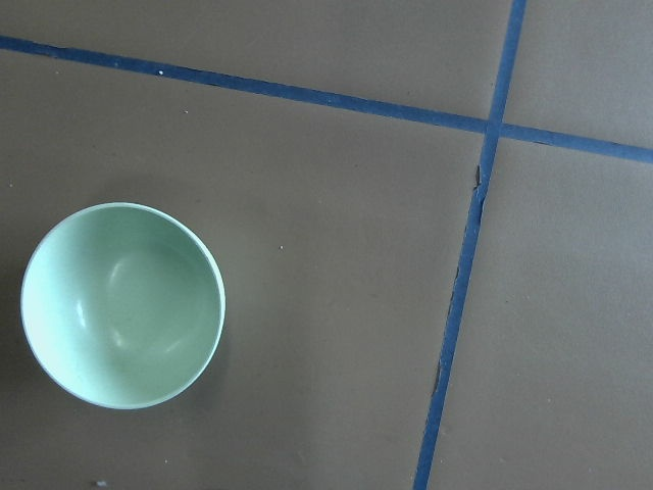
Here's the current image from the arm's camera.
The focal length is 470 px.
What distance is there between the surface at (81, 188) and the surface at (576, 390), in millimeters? 404 millimeters
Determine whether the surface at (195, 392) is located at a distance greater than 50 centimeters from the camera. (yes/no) No
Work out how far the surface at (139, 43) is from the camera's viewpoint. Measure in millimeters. 354 millimeters
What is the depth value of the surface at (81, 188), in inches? 14.2 inches
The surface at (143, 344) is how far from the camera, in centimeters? 35.1 centimeters
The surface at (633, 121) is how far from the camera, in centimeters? 34.1 centimeters
